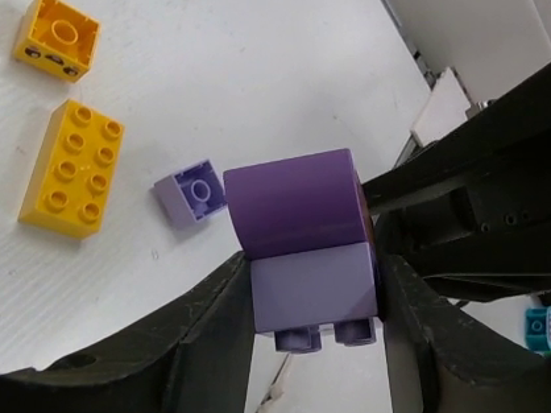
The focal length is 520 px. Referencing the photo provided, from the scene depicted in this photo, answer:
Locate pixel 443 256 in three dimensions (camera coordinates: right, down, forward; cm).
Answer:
(5.1, 1.5, 15.2)

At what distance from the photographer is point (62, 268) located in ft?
0.883

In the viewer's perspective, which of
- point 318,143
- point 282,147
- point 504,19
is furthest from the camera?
point 504,19

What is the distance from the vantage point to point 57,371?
0.073 m

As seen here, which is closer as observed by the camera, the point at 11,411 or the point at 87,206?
the point at 11,411

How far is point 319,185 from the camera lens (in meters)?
0.126

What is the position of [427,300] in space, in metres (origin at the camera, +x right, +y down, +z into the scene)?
(0.031, 0.019, 0.101)

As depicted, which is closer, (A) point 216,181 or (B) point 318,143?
(A) point 216,181

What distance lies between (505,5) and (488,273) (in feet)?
1.972

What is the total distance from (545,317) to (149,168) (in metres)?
0.590

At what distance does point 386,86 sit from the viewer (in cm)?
56.7

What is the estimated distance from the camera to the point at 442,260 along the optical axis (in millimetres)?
152

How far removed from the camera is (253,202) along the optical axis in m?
0.130

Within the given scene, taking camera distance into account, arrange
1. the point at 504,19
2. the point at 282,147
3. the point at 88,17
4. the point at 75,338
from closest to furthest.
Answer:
the point at 75,338 → the point at 88,17 → the point at 282,147 → the point at 504,19

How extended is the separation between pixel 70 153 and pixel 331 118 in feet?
0.857

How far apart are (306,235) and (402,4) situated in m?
0.645

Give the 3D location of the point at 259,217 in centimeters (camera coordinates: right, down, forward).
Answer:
(-0.4, 0.3, 13.1)

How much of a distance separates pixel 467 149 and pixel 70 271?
20.6 cm

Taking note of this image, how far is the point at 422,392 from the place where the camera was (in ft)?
0.244

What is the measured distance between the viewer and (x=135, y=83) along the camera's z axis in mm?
330

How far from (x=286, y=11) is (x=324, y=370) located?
31.0cm

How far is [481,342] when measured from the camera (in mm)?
79

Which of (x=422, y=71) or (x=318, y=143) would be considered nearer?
(x=318, y=143)
